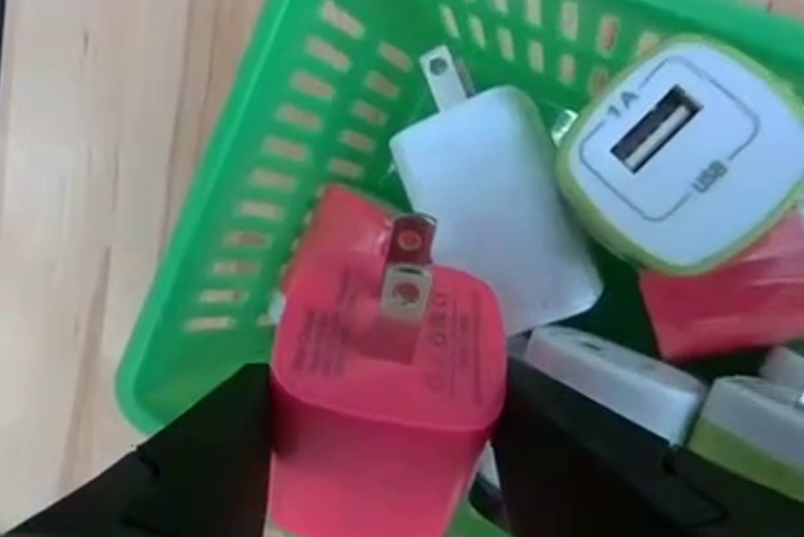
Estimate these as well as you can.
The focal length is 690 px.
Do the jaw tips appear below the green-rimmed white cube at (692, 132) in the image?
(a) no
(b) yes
b

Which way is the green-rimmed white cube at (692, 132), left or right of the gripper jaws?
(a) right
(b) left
a

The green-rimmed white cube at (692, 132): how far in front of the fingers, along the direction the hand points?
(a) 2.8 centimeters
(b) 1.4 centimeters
b

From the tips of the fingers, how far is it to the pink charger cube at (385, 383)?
1.6 centimeters.

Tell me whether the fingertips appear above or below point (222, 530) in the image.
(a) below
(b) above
b

